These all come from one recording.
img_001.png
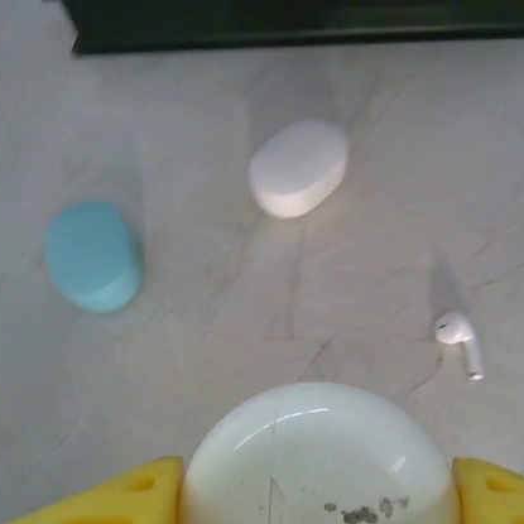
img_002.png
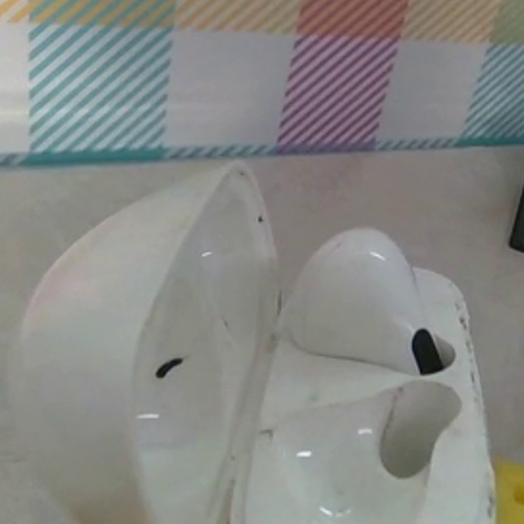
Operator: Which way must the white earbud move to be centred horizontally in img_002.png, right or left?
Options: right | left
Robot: left
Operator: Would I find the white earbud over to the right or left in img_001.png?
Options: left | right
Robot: right
